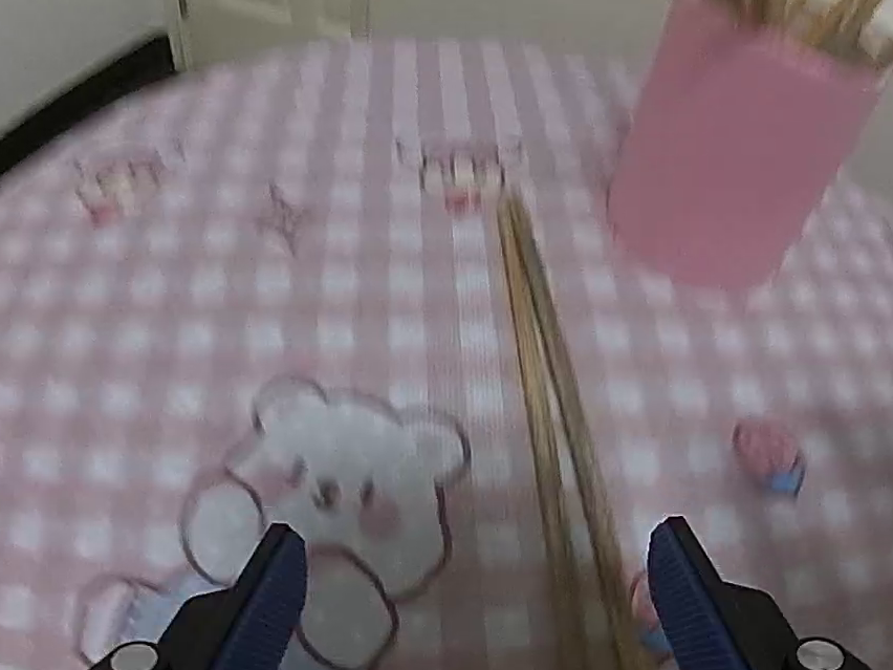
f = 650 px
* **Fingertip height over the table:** 5 cm
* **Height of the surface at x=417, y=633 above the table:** 0 cm
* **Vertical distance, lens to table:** 17 cm
